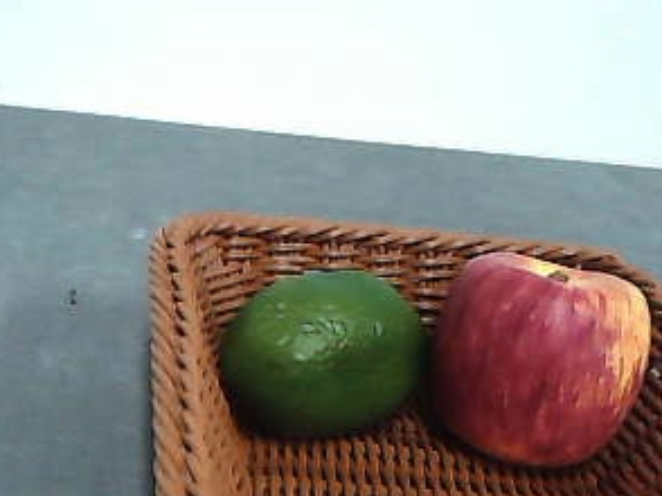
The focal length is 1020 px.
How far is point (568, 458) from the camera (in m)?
0.345
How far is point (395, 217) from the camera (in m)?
0.608
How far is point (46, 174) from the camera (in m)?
0.606
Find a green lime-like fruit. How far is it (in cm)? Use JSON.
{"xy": [325, 350], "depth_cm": 33.6}
